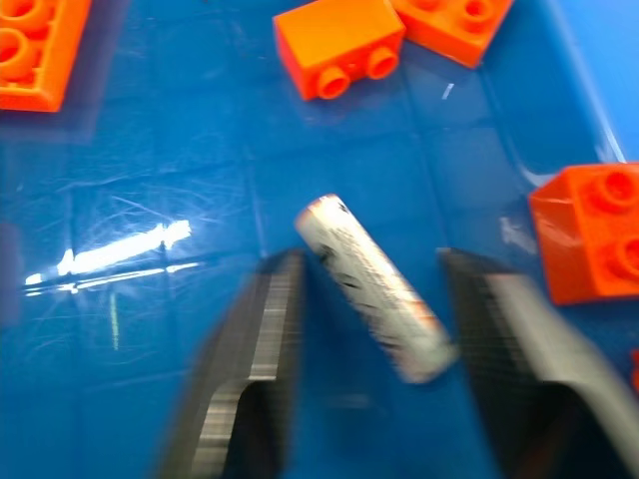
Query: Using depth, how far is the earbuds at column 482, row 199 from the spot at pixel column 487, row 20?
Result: no earbuds visible
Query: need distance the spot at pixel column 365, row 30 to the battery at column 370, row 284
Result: 71 millimetres
